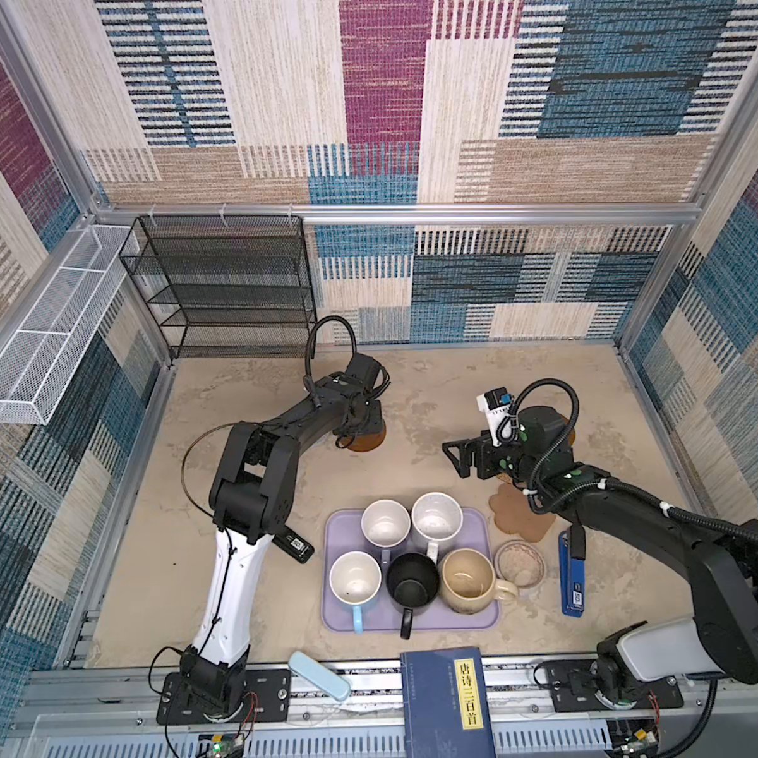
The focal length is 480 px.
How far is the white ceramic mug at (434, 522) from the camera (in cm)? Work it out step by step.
Actual size: about 11.3 cm
Endpoints: (420, 551), (447, 493)
Apparent size = sqrt((447 - 420)^2 + (551 - 493)^2) = 64 px
Distance from the camera = focal length * actual size / apparent size = 480 * 11.3 / 64 = 84.8 cm
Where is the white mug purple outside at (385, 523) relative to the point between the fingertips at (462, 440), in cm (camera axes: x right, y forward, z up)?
-14.4, 0.2, -15.5
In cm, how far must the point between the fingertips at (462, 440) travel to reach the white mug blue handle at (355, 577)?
31.3
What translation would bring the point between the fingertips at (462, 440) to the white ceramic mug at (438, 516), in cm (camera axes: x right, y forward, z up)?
-4.4, 1.9, -14.6
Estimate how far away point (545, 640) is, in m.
0.80
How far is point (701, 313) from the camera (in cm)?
97.8
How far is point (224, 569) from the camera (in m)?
0.62
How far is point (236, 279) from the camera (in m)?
1.11
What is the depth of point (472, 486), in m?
0.98
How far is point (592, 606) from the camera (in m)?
0.83
